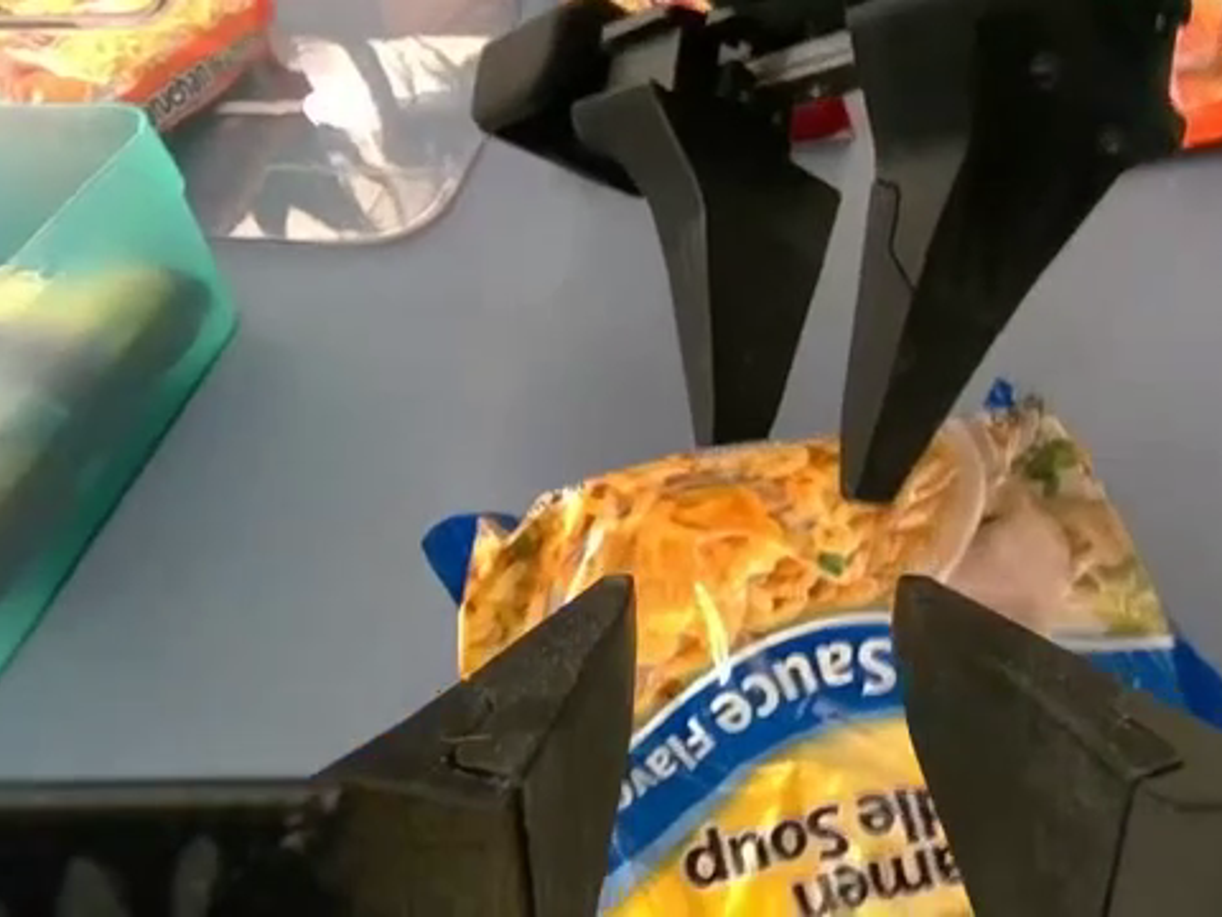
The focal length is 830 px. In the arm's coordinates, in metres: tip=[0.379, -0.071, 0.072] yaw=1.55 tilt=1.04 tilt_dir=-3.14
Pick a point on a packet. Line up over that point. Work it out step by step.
Packet: at (777, 824)
Spot straight below the gripper: (766, 696)
Gap right in the image ≈ 0.000 m
Gap up in the image ≈ -0.018 m
Image right, in the arm's axes = (cos(yaw), sin(yaw)) = (cos(1.55), sin(1.55)) = (0.021, 1.000)
Image up, in the arm's axes = (-sin(yaw), cos(yaw)) = (-1.000, 0.021)
Move = gap right · image right + gap up · image up = 0.000 · (0.021, 1.000) + (-0.018) · (-1.000, 0.021) = (0.018, 0.000) m
Target = tip + move = (0.379, -0.071) + (0.018, 0.000) = (0.397, -0.071) m
Distance to move = √(0.018² + 0.000²) = 0.018 m
Already lined up (within 0.02 m)? 0.018 < 0.02, so yes
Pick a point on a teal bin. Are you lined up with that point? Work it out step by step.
Teal bin: at (49, 301)
Spot straight below the gripper: (766, 696)
Gap right in the image ≈ -0.169 m
Gap up in the image ≈ 0.104 m
Image right, in the arm's axes = (cos(yaw), sin(yaw)) = (cos(1.55), sin(1.55)) = (0.021, 1.000)
Image up, in the arm's axes = (-sin(yaw), cos(yaw)) = (-1.000, 0.021)
Move = gap right · image right + gap up · image up = -0.169 · (0.021, 1.000) + 0.104 · (-1.000, 0.021) = (-0.108, -0.167) m
Target = tip + move = (0.379, -0.071) + (-0.108, -0.167) = (0.271, -0.238) m
Distance to move = √((-0.108)² + (-0.167)²) = 0.199 m
Lined up (within 0.02 m)? 0.199 ≥ 0.02, so no
